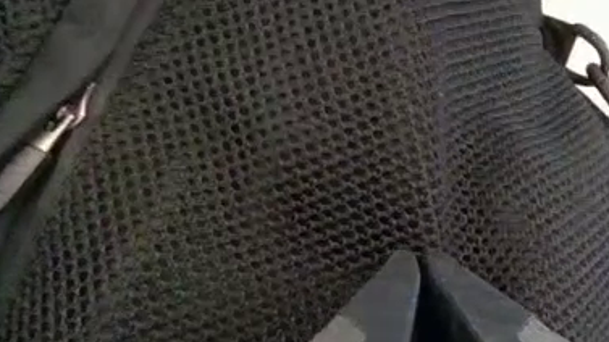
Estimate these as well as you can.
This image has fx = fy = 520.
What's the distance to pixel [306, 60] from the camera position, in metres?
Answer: 0.129 m.
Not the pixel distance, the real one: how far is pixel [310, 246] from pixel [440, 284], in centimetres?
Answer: 4.3 cm.
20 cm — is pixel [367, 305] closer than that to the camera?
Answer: Yes.
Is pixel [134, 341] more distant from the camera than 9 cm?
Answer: Yes.
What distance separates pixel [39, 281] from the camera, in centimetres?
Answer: 11.7 cm.
